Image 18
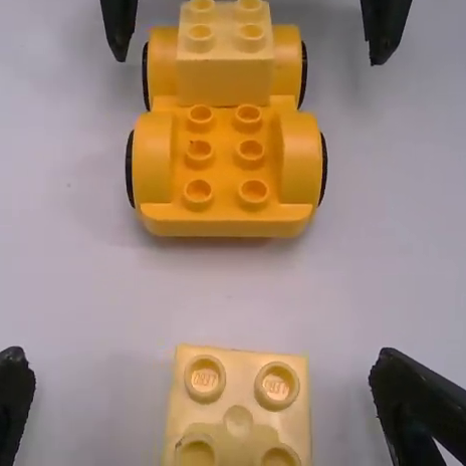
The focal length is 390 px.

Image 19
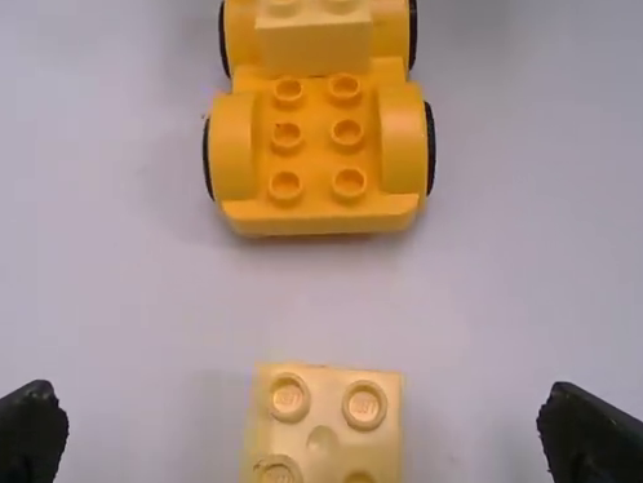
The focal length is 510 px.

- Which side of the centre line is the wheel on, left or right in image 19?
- Left
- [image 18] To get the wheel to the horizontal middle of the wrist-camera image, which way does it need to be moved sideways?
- Right
